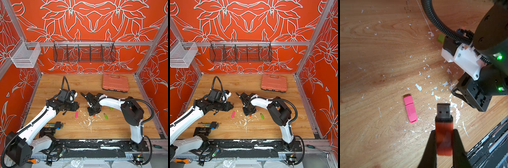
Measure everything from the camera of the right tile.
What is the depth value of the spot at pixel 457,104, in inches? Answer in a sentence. The scene depth at the spot at pixel 457,104 is 10.6 inches.
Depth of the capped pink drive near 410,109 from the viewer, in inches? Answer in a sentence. Relative to the camera, the capped pink drive near 410,109 sits at a depth of 9.1 inches.
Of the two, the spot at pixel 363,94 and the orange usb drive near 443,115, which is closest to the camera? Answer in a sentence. Of the two, the spot at pixel 363,94 and the orange usb drive near 443,115, the one nearest the camera is the orange usb drive near 443,115.
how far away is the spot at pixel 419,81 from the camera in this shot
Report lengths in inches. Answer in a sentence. Measured from the camera, the spot at pixel 419,81 is 9.7 inches away.
